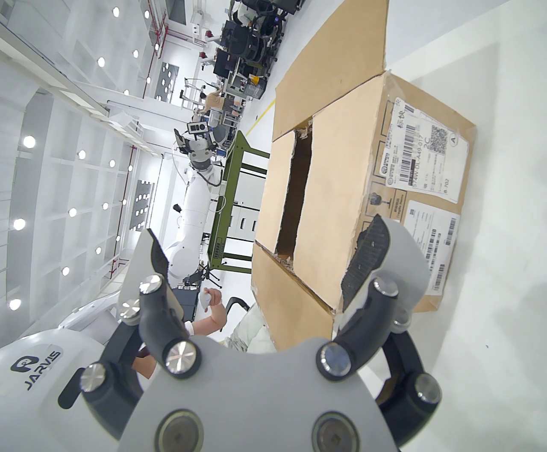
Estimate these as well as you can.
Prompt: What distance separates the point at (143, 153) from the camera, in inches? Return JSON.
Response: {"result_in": 267.9}

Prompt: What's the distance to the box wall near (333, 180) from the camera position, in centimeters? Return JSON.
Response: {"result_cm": 23.1}

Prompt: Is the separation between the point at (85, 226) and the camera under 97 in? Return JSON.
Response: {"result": false}

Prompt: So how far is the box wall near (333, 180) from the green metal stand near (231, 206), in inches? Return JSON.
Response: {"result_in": 33.4}

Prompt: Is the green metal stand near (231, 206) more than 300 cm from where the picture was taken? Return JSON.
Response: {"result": false}

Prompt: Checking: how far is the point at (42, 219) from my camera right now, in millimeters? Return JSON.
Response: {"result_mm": 4019}

